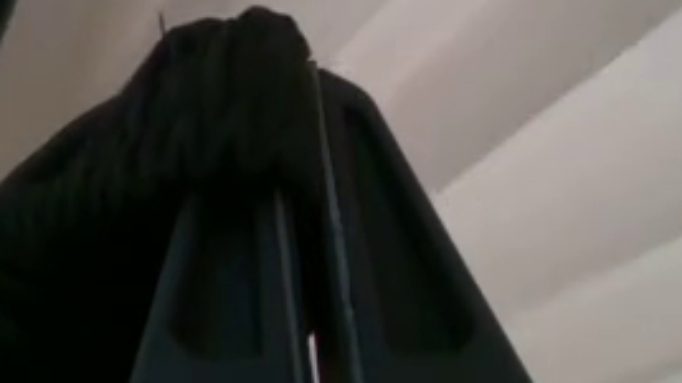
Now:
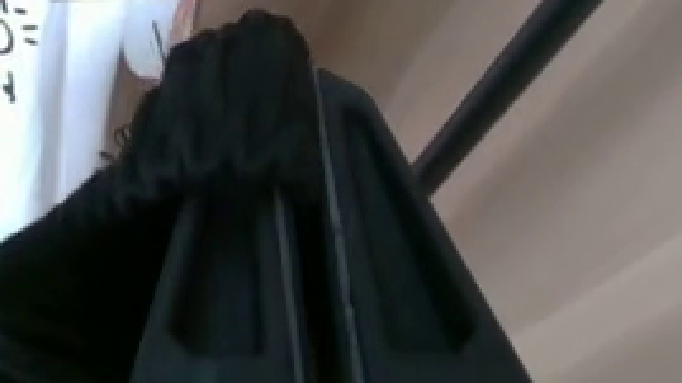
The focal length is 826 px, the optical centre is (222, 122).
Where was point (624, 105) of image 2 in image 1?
out of view
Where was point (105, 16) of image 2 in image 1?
out of view
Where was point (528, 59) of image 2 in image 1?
out of view
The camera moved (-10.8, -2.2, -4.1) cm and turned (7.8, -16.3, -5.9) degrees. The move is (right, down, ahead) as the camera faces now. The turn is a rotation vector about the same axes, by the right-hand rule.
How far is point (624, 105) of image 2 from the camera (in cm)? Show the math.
In image 1: out of view, so can't triangulate
Depth ~ 60.5 cm
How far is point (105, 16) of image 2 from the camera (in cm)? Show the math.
In image 1: out of view, so can't triangulate
Depth ~ 67.4 cm
